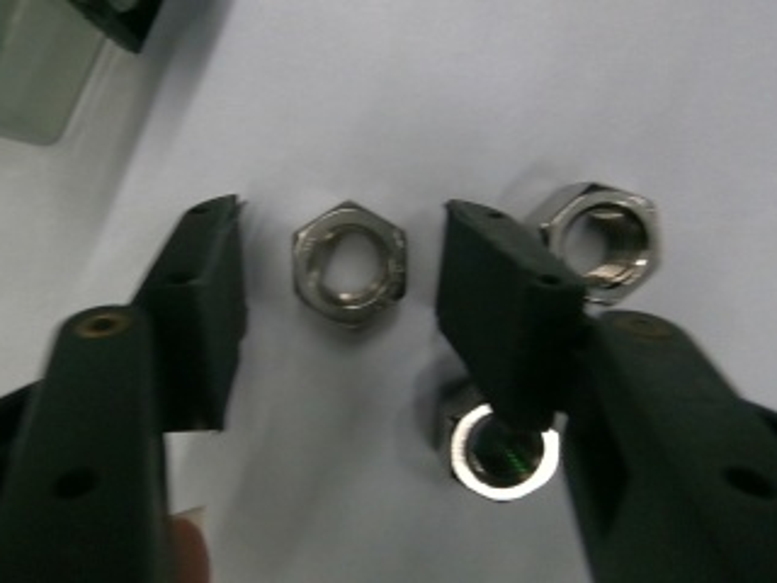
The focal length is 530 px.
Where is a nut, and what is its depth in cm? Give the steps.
Position in the image: (350, 309)
Edges: (349, 202), (349, 326)
Apparent size = 326 - 202 = 124 px
Actual size ≈ 2.3 cm
Depth = focal length × actual size / apparent size = 530 × 2.3 / 124 = 9.8 cm
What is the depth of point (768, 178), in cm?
10.3
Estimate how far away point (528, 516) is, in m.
0.112
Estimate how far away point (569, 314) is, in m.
0.072
